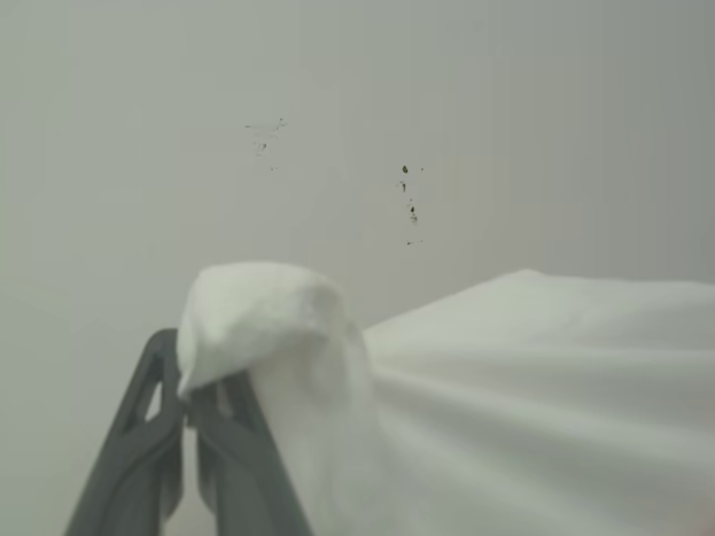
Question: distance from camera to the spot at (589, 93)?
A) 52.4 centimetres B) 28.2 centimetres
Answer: A)

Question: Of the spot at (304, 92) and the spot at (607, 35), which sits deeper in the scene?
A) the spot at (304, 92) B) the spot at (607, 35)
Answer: B)

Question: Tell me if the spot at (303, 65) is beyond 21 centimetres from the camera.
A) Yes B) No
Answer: A)

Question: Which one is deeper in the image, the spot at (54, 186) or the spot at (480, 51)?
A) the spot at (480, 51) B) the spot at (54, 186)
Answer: A)

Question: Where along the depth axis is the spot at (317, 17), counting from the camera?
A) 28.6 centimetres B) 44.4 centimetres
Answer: B)

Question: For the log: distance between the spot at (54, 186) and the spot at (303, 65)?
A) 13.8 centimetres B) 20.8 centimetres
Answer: B)

